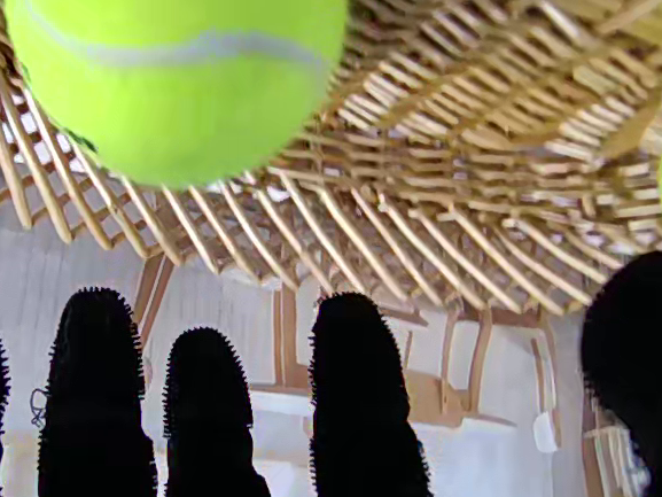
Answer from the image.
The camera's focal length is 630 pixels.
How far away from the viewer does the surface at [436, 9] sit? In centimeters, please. ~17.5 cm
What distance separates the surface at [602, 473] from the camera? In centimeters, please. ~86.9 cm
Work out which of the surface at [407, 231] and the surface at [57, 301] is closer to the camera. The surface at [407, 231]
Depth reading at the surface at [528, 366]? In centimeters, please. ~82.2 cm
